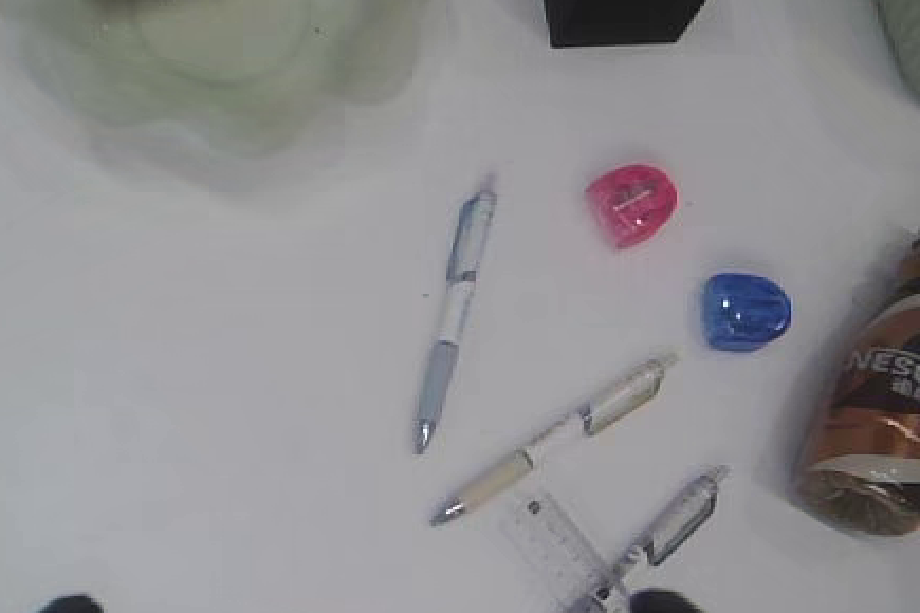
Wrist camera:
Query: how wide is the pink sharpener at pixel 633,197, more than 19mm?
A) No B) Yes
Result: B
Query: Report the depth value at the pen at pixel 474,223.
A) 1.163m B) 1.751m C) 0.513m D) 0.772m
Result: C
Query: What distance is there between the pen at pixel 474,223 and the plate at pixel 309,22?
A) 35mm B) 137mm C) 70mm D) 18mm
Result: B
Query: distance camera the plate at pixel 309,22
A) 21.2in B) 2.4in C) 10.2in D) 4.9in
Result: A
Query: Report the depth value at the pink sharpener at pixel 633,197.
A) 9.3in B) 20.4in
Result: B
